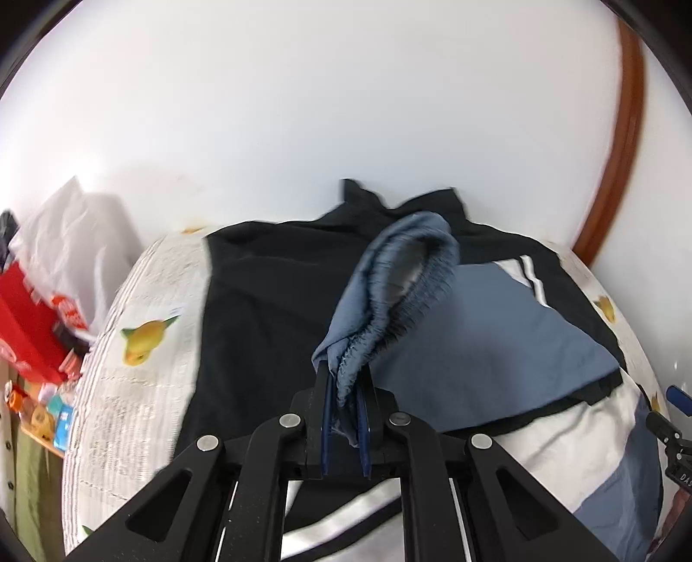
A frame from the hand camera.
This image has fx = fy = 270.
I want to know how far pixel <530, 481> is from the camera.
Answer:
about 0.043m
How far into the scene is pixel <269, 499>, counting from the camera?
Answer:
about 0.045m
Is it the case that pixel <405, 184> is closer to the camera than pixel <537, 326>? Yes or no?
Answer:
no
